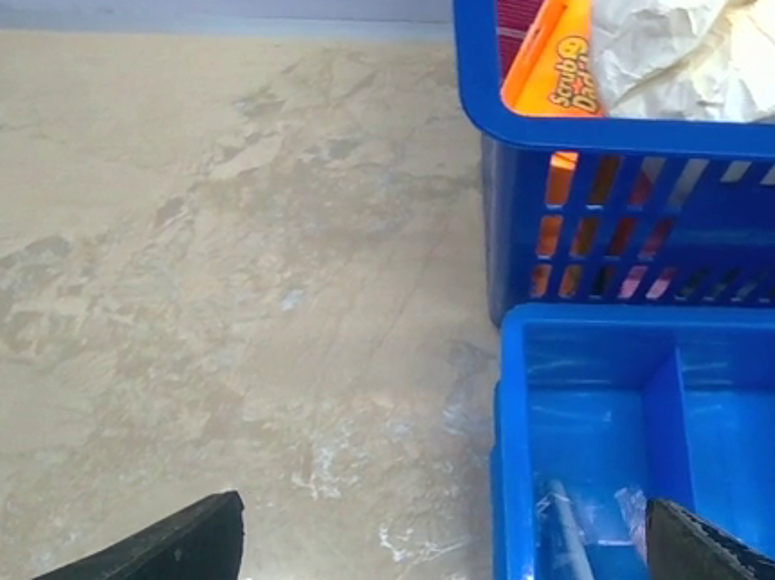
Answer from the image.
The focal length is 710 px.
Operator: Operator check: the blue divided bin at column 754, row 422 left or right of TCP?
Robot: right
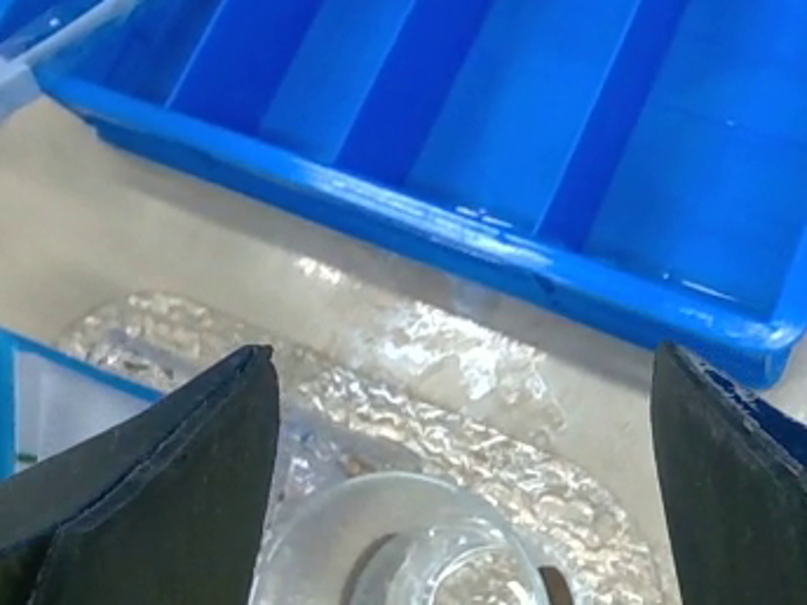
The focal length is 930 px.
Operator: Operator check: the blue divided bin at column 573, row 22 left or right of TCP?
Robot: right
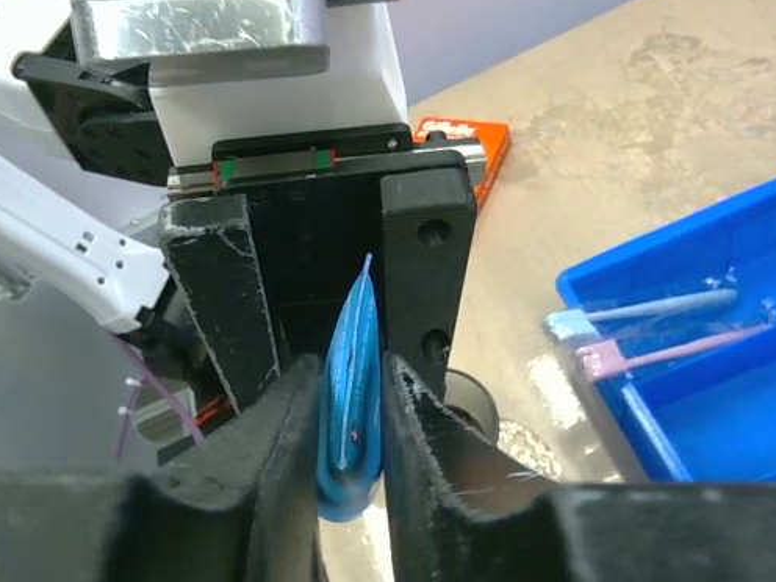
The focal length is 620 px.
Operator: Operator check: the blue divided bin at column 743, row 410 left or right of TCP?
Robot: right
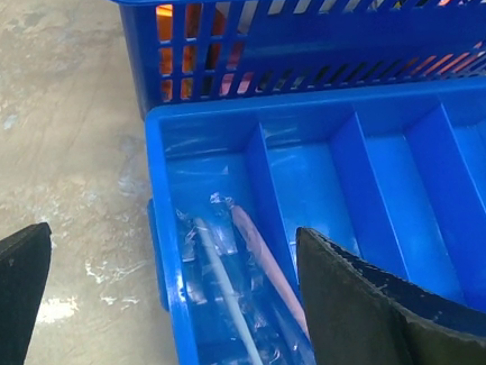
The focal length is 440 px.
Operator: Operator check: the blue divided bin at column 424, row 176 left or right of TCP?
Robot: right
